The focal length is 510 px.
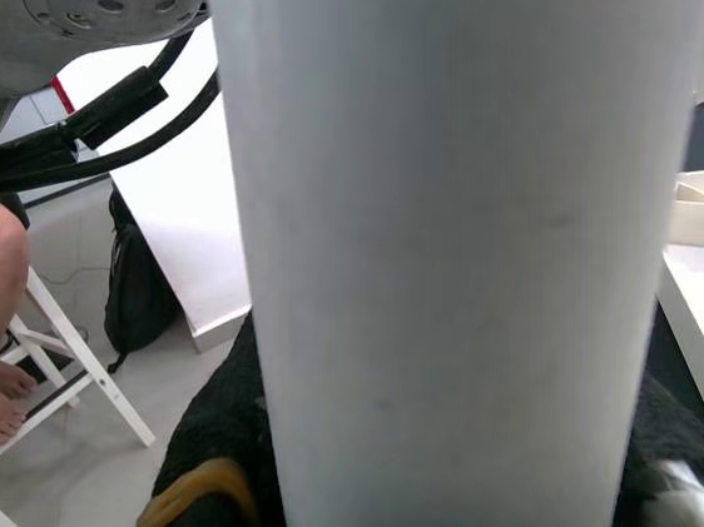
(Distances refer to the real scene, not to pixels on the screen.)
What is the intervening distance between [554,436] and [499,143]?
0.107 ft

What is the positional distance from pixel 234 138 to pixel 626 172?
0.039m

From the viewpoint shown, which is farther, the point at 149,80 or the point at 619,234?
the point at 149,80

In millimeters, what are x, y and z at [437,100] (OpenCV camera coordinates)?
(7, -14, 43)

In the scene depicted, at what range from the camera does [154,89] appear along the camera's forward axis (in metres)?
0.177

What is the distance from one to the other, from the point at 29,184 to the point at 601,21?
193 mm

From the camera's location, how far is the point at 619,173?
45 millimetres

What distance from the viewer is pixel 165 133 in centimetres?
19.8

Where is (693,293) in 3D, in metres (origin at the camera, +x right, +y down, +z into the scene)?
(0.184, 0.016, 0.271)

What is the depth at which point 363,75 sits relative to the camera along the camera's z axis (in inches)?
1.71

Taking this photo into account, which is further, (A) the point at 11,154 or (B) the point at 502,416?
(A) the point at 11,154

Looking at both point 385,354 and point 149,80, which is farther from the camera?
point 149,80

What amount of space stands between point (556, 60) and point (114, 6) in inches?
5.37

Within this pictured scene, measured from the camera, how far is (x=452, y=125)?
0.043 metres

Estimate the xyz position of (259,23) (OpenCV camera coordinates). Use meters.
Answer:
(-0.008, -0.022, 0.046)

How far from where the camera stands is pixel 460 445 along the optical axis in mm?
55

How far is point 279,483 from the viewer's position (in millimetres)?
67

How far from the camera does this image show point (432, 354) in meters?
0.050

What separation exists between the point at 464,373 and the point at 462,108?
0.084 ft

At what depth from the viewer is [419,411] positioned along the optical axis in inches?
2.10
